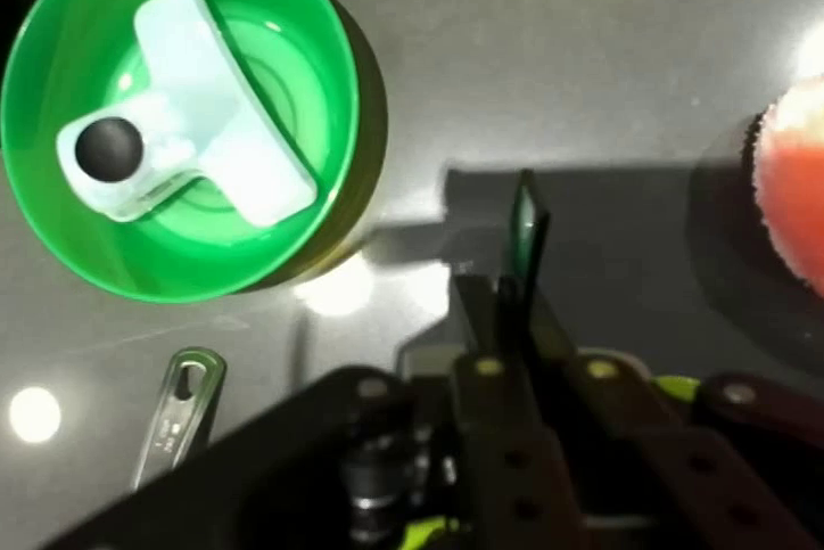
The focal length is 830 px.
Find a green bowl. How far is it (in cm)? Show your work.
Pixel: (192, 267)
Opposite edges: (1, 145), (380, 73)
Apparent size = sqrt((380 - 1)^2 + (145 - 73)^2) = 386 px
True size ≈ 13.2 cm
Depth = focal length * true size / apparent size = 830 * 13.2 / 386 = 28.4 cm
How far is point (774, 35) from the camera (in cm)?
26.9
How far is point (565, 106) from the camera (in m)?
0.284
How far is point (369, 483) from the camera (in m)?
0.120
